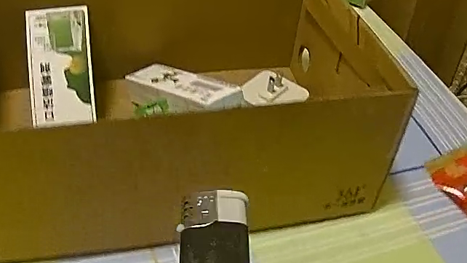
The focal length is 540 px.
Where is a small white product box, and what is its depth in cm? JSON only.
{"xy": [60, 68], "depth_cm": 43.9}
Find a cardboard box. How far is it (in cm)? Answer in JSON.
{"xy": [15, 192], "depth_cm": 32.4}
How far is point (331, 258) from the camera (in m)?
0.41
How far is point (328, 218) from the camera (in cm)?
43.4
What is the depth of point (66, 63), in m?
0.44
